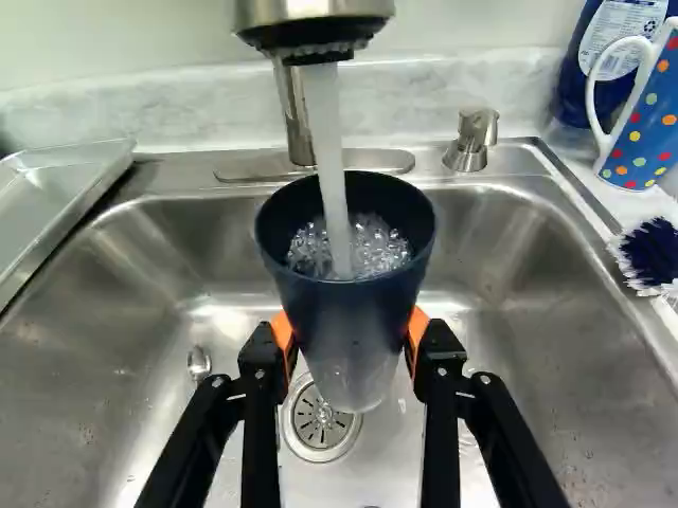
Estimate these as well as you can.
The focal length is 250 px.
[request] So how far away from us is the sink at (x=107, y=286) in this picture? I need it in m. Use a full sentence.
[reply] From the viewpoint of this photo, the sink at (x=107, y=286) is 0.320 m away.
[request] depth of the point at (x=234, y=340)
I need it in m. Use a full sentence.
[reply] From the lens, the point at (x=234, y=340) is about 0.406 m away.
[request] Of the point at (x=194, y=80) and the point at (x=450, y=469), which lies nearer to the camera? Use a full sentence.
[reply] Looking at the point at (x=194, y=80) and the point at (x=450, y=469), the camera sits closer to the point at (x=450, y=469).
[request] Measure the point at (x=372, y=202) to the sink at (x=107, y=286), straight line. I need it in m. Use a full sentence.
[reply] The 3D distance between the point at (x=372, y=202) and the sink at (x=107, y=286) comes to 0.380 m.
